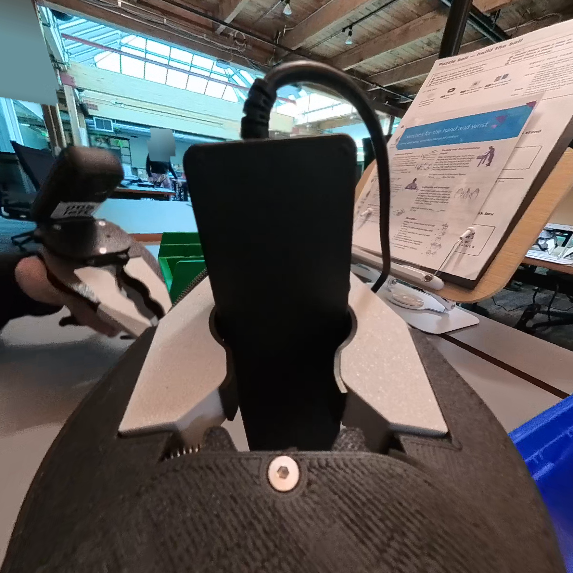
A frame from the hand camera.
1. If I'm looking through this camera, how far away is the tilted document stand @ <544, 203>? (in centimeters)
About 33.4 centimetres
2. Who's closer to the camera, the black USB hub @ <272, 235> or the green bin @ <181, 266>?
The black USB hub
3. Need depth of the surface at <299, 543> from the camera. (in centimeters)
About 4.1 centimetres
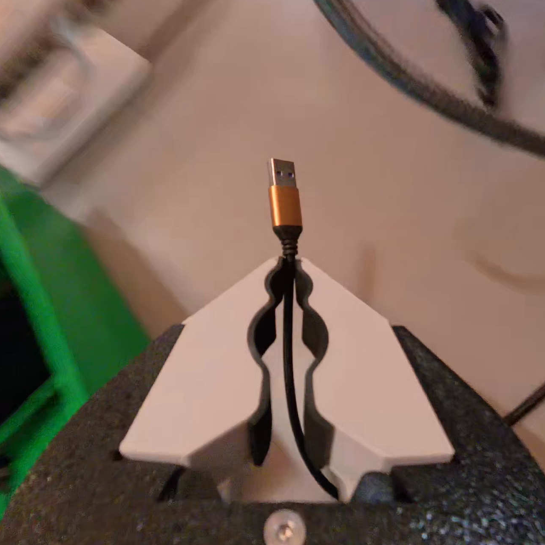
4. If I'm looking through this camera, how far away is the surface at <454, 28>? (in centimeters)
About 25.9 centimetres
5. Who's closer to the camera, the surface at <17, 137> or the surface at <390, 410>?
The surface at <390, 410>
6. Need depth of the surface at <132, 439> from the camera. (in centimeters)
About 6.6 centimetres
